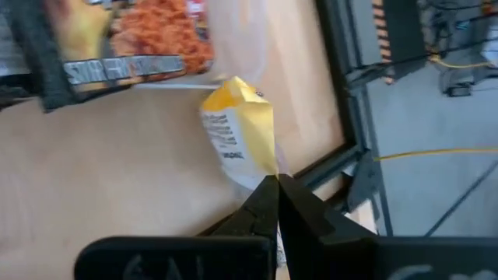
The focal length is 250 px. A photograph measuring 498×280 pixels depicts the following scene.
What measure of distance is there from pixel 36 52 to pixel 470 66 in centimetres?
281.1

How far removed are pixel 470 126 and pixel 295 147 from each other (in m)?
2.897

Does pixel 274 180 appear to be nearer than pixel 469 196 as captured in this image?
Yes

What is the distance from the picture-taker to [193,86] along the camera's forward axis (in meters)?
0.210

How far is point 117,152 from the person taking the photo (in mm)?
191

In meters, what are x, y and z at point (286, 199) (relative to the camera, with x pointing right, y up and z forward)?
(0.012, -0.019, 0.084)

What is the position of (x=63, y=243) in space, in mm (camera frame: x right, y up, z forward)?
(-134, -72, 180)

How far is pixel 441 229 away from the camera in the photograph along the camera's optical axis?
88.84 inches

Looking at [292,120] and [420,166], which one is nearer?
[292,120]

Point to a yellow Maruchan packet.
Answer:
[240, 132]

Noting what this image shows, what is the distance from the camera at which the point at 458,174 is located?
232.0cm

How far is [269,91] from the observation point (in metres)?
0.255

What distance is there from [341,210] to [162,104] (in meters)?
0.231

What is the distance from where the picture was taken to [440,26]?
1.897 meters

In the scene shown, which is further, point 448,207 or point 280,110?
point 448,207

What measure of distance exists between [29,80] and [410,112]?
219.3 centimetres

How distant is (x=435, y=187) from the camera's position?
2.143 meters

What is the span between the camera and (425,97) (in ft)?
6.359
